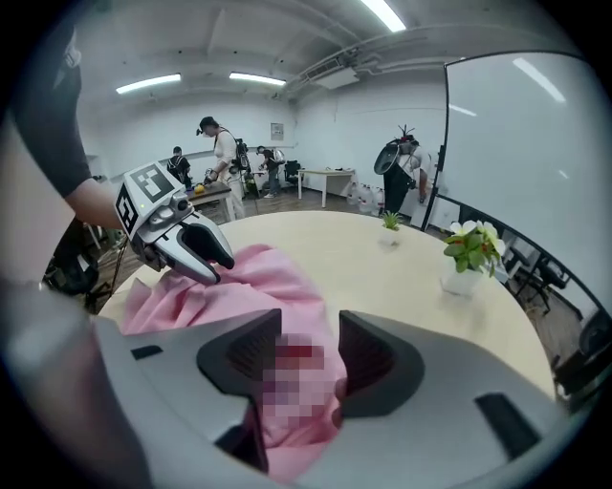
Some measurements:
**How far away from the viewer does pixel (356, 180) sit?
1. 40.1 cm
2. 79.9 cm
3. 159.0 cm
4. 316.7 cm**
4

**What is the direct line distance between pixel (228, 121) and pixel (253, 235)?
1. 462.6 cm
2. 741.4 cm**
1

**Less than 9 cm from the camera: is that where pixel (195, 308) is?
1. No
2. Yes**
1

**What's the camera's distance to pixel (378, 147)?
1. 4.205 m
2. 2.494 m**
2

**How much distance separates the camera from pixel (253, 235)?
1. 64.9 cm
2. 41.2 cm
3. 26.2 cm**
2

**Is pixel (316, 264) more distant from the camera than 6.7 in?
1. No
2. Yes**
2

